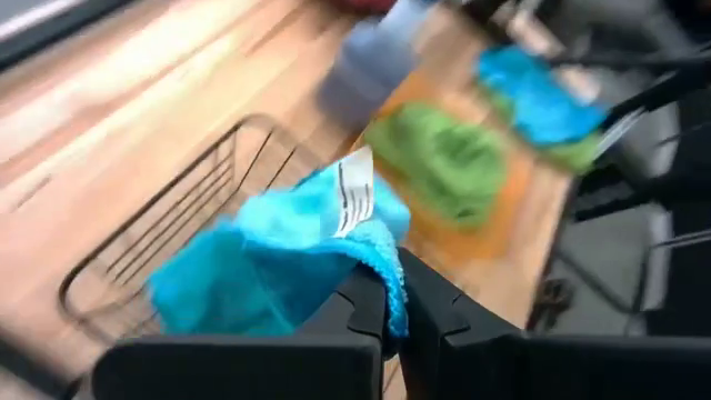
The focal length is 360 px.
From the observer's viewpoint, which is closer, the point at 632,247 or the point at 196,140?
the point at 196,140

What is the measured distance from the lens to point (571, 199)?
2.349ft

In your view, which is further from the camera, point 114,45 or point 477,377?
point 114,45

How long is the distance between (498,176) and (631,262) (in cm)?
228.5

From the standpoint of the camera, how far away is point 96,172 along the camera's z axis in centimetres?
38.7

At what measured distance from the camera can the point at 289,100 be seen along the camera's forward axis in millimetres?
513

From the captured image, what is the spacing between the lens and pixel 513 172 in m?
0.667

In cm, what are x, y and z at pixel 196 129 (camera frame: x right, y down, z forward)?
(-20.2, -9.2, 44.6)

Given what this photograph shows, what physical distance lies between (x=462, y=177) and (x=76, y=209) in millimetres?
455

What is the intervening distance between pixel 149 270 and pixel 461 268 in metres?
0.417

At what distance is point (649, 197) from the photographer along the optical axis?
844 millimetres

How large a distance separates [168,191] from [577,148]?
0.746 m

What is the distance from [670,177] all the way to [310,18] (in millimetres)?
860

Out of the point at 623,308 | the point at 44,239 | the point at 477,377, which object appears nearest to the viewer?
the point at 477,377

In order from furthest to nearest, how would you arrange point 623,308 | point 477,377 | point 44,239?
point 623,308 → point 44,239 → point 477,377

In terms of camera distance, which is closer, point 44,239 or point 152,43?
point 44,239

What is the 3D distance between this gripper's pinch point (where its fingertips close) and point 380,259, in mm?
19

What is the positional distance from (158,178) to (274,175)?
0.135 metres

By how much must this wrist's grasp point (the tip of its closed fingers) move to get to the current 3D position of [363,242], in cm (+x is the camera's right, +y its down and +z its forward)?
(-0.8, -0.8, -1.0)

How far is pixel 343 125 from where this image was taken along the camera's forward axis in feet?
1.735

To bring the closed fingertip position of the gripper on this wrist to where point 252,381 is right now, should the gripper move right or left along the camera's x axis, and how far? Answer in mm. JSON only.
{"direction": "left", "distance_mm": 21}

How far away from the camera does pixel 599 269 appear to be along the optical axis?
205.9 centimetres

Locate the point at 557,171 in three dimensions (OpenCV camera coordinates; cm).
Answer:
(40.3, -6.4, 72.4)

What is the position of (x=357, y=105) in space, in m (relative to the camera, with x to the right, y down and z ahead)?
(-0.001, -0.131, 0.480)

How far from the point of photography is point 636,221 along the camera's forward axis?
2346mm

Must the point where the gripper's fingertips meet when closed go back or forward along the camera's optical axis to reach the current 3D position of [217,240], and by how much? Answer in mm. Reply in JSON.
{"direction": "forward", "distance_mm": 246}

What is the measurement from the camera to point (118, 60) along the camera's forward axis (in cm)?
43.0
